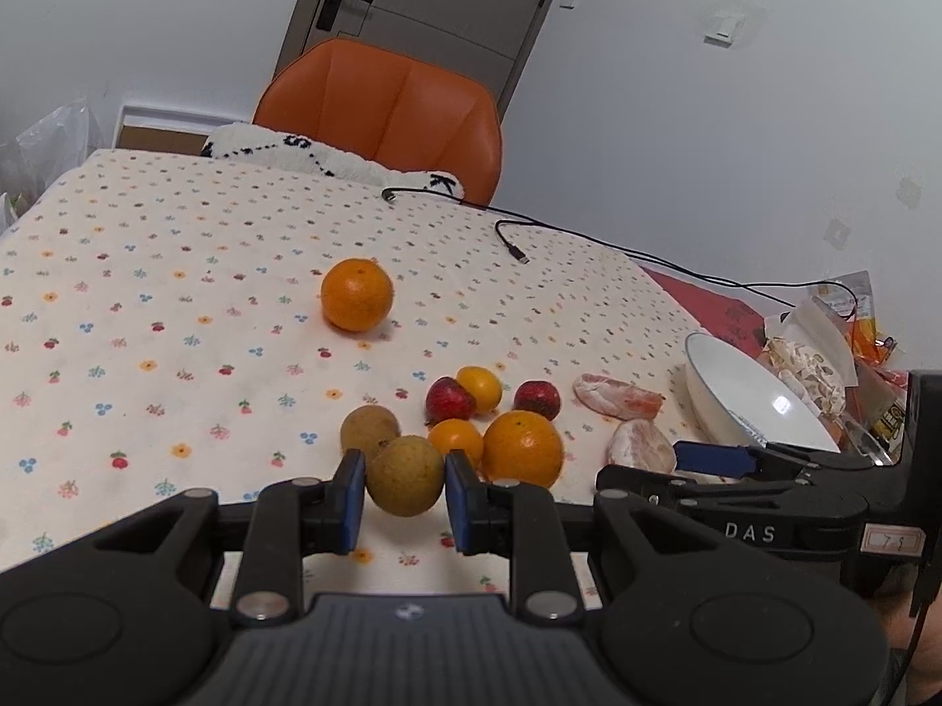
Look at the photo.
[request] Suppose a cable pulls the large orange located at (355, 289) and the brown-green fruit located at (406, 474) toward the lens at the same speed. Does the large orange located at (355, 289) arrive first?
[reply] no
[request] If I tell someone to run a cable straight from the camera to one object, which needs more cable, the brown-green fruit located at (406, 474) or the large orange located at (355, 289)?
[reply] the large orange
